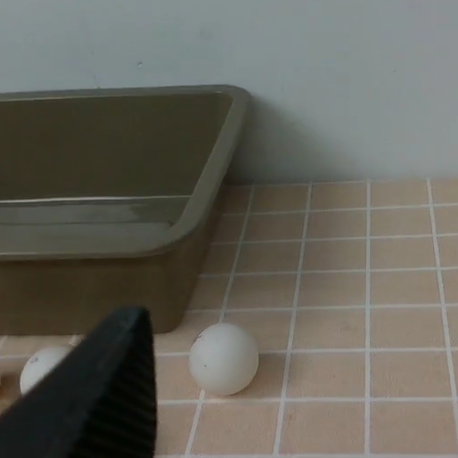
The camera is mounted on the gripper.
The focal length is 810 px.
For someone facing the lens head-on, which arm, right or left, could reach the smooth plastic box at pixel (x=4, y=216) without crossing their body?
Answer: right
Would the plain ball at pixel (x=223, y=352) overhang the gripper less than the smooth plastic box at pixel (x=4, y=216) does?
Answer: yes
